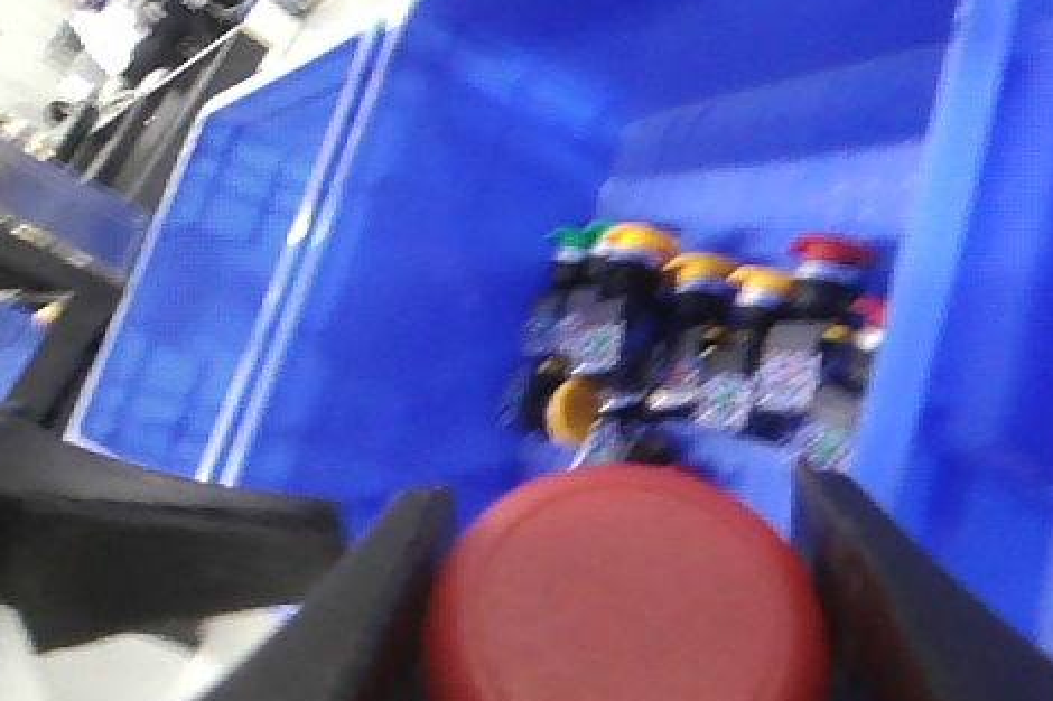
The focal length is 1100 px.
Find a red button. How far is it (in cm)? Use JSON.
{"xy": [626, 639], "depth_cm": 9.4}
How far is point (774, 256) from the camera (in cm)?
54.1
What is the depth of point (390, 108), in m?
0.616
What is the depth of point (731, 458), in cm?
51.7
